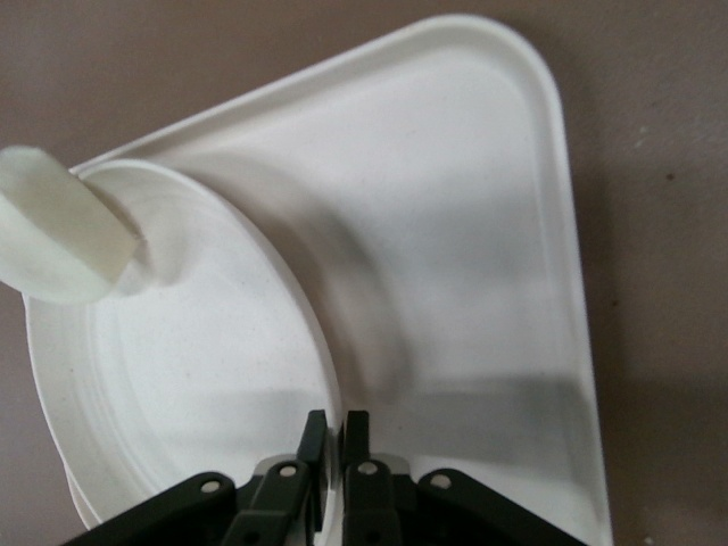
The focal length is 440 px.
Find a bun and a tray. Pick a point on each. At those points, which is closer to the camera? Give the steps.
Bun: at (57, 229), depth ≈ 17.1 cm
Tray: at (454, 261), depth ≈ 14.1 cm
Compare the depths: 14.1 < 17.1
Answer: tray
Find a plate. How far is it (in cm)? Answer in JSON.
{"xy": [182, 374], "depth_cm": 21.6}
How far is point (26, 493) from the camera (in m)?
0.345
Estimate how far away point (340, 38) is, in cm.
15.1
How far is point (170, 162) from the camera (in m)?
0.200
